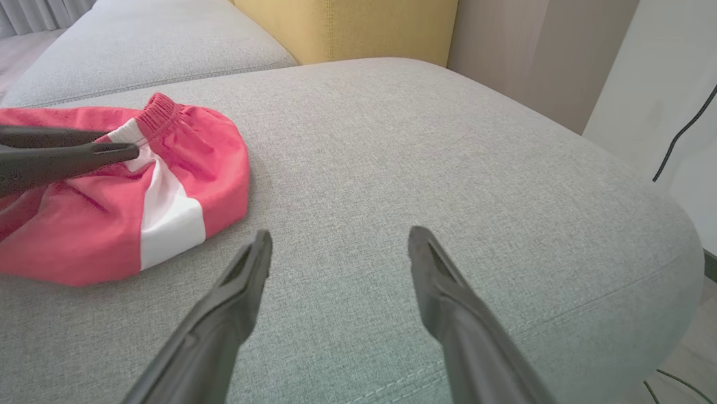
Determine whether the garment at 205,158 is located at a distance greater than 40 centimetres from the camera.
No.

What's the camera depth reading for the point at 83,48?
66.6 centimetres.

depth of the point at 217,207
21.4 centimetres.

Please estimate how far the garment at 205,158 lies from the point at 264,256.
17.0 centimetres.

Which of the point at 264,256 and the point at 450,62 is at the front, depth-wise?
The point at 264,256.

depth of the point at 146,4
109.2 centimetres.

